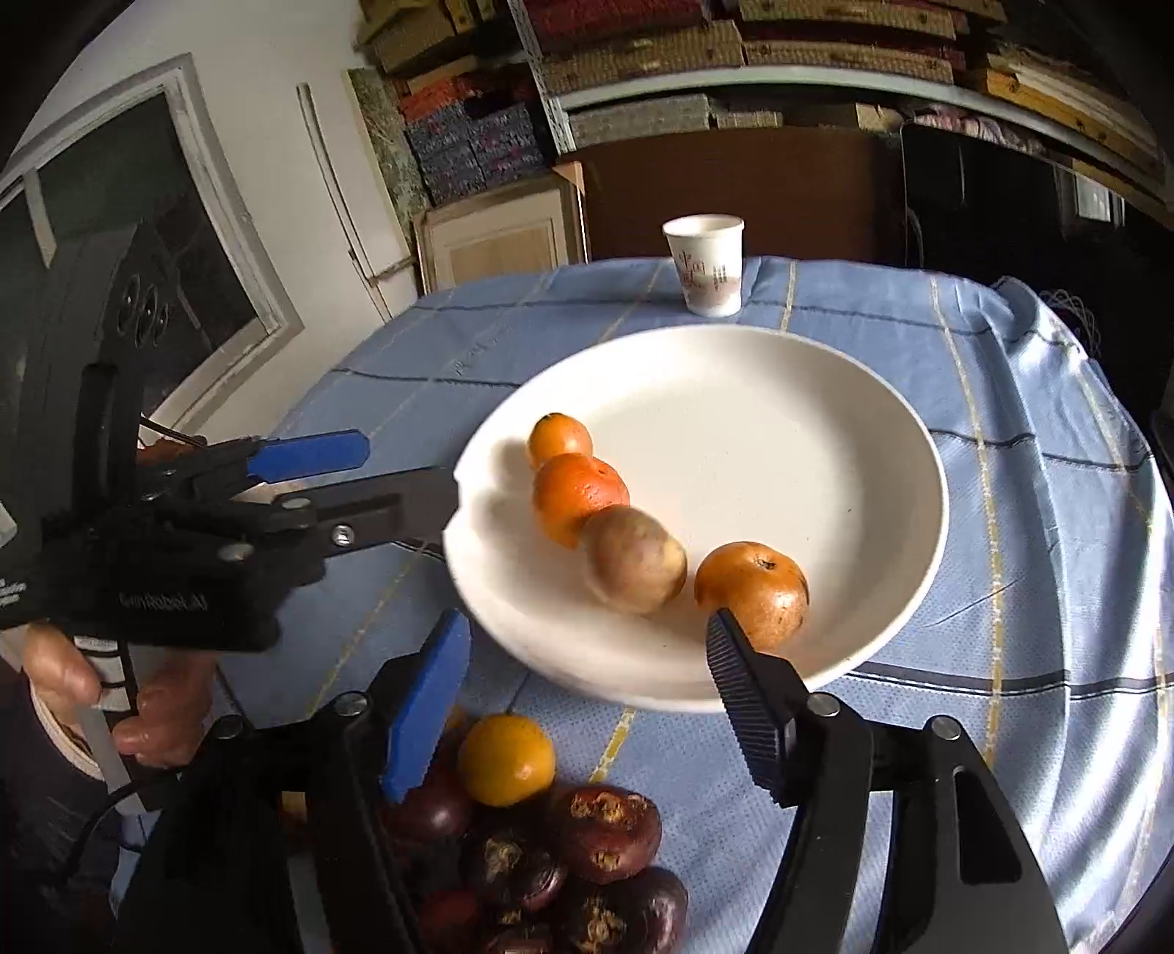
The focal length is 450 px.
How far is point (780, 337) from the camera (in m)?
0.266
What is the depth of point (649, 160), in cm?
94.0
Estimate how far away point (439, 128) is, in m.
1.098
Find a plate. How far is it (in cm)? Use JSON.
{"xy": [772, 439], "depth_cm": 24.7}
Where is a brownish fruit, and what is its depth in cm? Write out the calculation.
Pixel: (556, 435)
Opposite edges: (527, 445), (587, 430)
Span in the image = √((587 - 527)² + (445 - 430)²) = 62 px
Actual span ≈ 3.3 cm
Distance = focal length × actual span / span in the image = 450 × 3.3 / 62 = 24.0 cm
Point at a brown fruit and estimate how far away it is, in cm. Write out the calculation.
Pixel: (633, 564)
Opposite edges: (588, 518), (668, 601)
Span in the image = √((668 - 588)² + (601 - 518)²) = 115 px
Actual span ≈ 4.6 cm
Distance = focal length × actual span / span in the image = 450 × 4.6 / 115 = 18.0 cm
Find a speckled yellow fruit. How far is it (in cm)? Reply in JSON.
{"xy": [507, 756], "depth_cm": 13.7}
